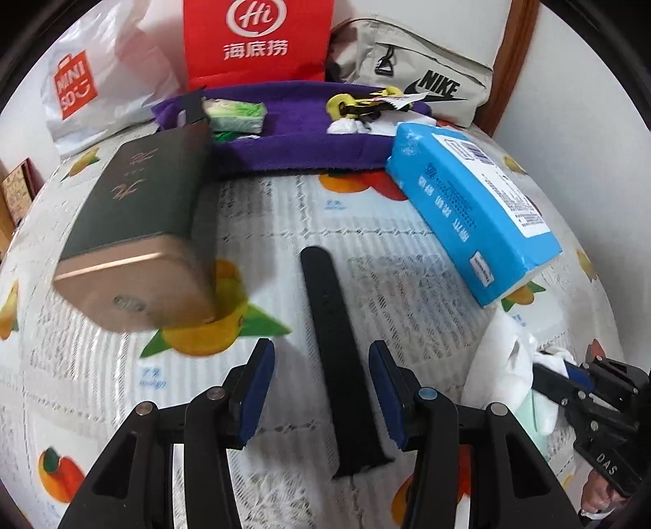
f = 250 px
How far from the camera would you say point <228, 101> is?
0.209 m.
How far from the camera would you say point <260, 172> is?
0.197 m.
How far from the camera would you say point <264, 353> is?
0.104 m.
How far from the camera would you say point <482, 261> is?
0.141 m.
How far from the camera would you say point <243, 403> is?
0.072 m.
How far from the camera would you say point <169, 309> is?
0.104 m.
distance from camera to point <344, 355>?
0.127 m.
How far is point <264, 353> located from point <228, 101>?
0.266 m.
